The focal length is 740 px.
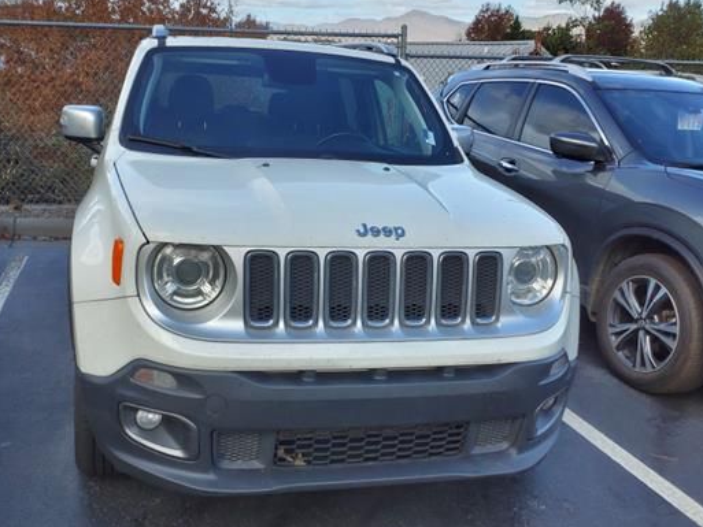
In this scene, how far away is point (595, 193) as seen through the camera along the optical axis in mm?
4727

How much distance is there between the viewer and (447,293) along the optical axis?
2.64m

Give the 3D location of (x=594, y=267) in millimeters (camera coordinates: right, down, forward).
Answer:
(1525, 25, 4719)

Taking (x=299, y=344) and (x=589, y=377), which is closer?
(x=299, y=344)

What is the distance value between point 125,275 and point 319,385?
727 millimetres

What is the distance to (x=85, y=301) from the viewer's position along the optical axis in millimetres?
2484

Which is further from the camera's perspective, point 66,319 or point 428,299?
point 66,319

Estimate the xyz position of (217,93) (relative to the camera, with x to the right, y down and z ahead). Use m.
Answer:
(-0.68, -0.86, 3.71)

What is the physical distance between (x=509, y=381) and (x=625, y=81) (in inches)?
135

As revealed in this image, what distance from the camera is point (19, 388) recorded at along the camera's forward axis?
3972 mm

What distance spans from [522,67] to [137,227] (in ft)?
14.6

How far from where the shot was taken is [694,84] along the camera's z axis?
555 cm

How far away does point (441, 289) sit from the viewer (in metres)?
2.62

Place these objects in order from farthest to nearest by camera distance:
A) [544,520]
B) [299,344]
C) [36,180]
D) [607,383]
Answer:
[36,180] > [607,383] > [544,520] > [299,344]

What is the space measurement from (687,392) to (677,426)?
377mm

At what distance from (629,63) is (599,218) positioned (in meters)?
2.83

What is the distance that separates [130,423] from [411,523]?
1.23 m

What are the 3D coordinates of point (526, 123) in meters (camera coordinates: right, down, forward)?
(1.32, -1.05, 5.61)

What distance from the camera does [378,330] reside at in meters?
2.53

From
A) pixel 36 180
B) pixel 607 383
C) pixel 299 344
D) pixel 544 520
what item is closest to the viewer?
pixel 299 344

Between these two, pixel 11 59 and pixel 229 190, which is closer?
pixel 229 190

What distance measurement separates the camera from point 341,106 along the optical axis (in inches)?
154

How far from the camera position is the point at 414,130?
3.97 m
